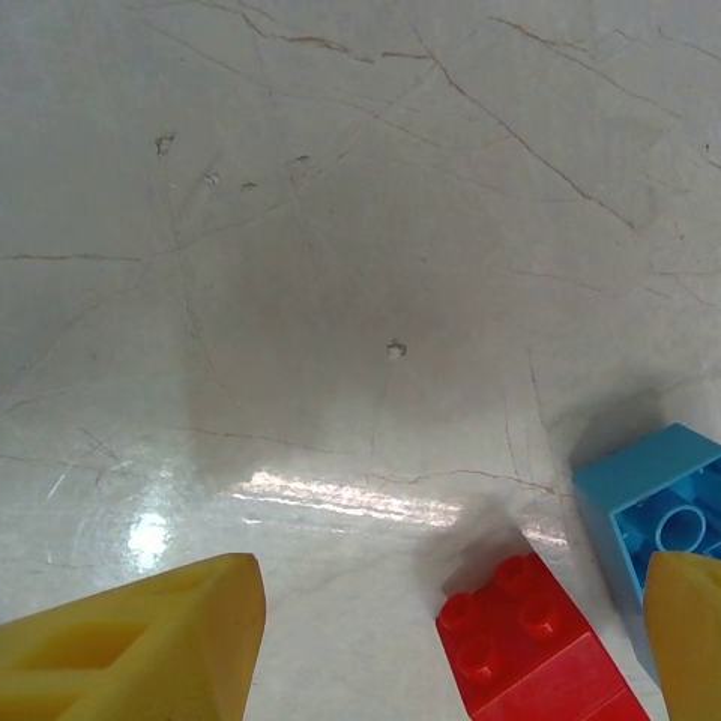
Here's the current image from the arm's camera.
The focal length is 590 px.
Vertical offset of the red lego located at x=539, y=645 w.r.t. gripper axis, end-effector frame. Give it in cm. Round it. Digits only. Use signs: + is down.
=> 4
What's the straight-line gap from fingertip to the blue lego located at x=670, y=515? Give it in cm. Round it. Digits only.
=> 6
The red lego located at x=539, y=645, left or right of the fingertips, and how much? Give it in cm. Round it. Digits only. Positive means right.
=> 2
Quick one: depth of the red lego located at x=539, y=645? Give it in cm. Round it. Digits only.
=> 12
